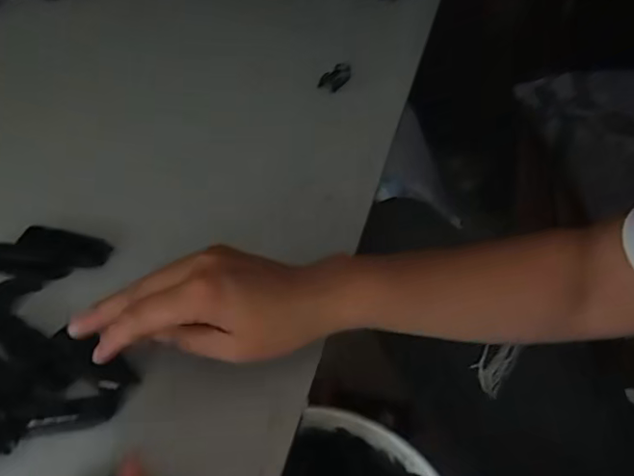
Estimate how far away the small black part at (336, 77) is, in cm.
59.1
